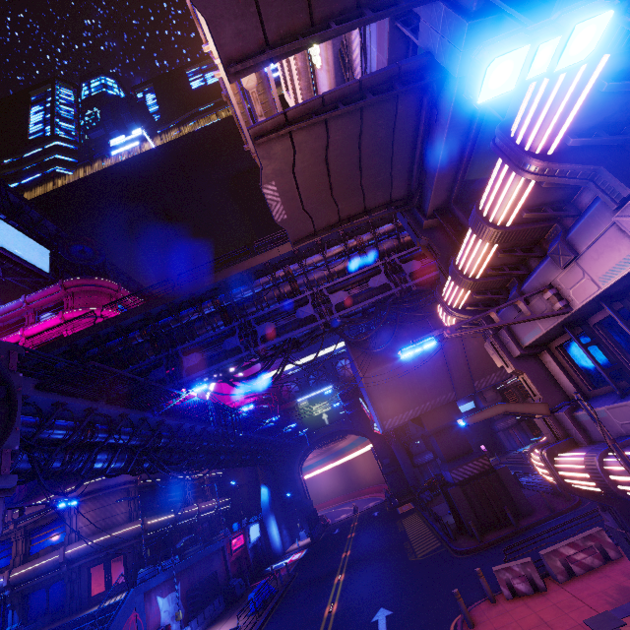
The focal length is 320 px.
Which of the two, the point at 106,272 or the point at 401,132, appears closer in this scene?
the point at 401,132

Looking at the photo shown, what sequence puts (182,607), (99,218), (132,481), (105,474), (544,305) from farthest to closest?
1. (99,218)
2. (132,481)
3. (182,607)
4. (105,474)
5. (544,305)

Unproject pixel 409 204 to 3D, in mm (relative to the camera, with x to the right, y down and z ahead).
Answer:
(2938, -3461, 9844)

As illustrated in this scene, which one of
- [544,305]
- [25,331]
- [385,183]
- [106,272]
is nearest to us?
[544,305]

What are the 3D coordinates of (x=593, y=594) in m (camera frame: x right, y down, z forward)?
(8.93, 8.96, 10.12)

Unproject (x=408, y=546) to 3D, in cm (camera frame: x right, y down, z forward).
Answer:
(680, 1694, 2302)

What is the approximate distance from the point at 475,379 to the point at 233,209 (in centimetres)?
6940

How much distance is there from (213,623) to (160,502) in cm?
1392

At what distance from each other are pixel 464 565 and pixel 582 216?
18.8 metres

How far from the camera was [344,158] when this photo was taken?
8.00m

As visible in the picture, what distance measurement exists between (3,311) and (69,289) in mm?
8269

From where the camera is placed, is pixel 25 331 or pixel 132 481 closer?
pixel 132 481

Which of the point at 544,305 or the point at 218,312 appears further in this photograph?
the point at 218,312

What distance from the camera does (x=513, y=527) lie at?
17953mm

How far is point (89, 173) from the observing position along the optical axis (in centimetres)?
7200

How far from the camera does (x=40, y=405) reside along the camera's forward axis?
11.9 meters

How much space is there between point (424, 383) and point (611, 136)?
19.6m

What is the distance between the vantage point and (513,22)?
517 centimetres

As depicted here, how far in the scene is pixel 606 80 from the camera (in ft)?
11.3

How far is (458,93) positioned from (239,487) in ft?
175

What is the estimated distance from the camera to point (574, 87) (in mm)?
3561

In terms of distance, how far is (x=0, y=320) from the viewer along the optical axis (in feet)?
124

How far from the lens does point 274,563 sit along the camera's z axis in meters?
37.5
